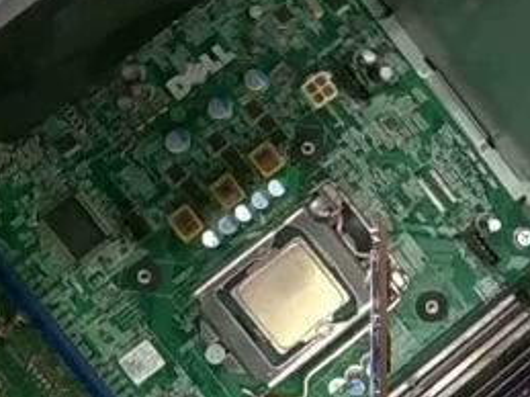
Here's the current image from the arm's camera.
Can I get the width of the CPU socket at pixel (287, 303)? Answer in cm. Maybe 6.4 centimeters.
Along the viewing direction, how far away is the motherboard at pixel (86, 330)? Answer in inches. Approximately 11.4 inches.
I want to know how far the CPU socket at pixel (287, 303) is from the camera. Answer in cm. 29.2 centimeters or so.
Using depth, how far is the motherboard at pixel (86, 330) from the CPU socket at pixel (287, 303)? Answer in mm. Best guess: 73 millimeters.
